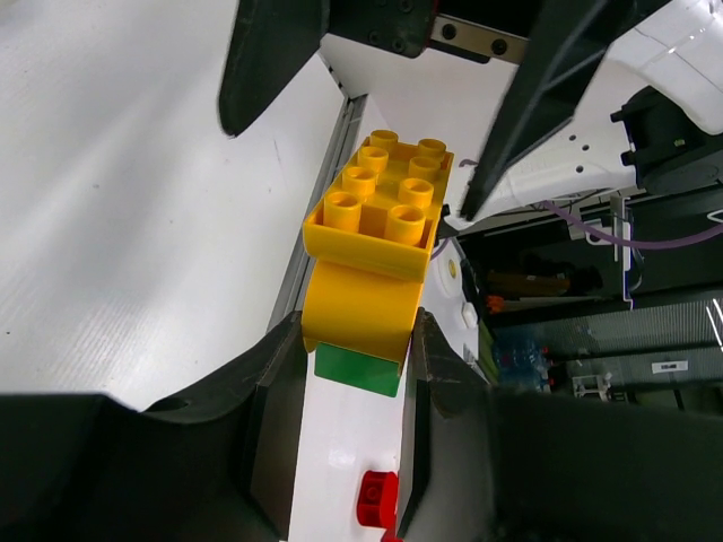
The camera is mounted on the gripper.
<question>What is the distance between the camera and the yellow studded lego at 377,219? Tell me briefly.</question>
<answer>It's about 11.3 cm away.</answer>
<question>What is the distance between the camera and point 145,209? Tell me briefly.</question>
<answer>It's about 34.1 cm away.</answer>
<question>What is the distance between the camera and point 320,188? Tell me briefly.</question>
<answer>It's about 57.6 cm away.</answer>
